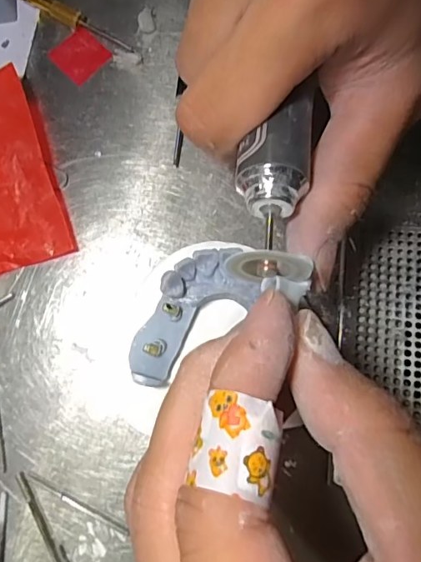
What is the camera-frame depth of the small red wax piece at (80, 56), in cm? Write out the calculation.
Edge pixels: (61, 72), (98, 39)
Physical size parallel to the image plane: about 2.3 cm
Apparent size = sqrt((98 - 61)^2 + (72 - 39)^2) = 50 px
Focal length: about 480 px
Distance from the camera = focal length * physical size / apparent size = 480 * 2.3 / 50 = 22.1 cm
